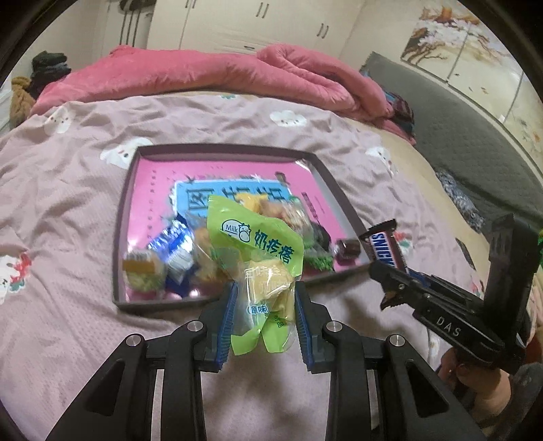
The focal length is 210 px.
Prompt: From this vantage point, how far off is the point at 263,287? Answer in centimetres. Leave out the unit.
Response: 10.3

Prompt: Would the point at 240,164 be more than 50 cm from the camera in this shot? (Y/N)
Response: N

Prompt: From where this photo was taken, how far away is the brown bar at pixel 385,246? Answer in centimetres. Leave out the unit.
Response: 17.7

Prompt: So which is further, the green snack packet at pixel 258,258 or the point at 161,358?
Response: green snack packet at pixel 258,258

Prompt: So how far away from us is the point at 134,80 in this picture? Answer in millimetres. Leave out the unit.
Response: 386

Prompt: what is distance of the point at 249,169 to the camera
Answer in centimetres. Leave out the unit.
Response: 31.8

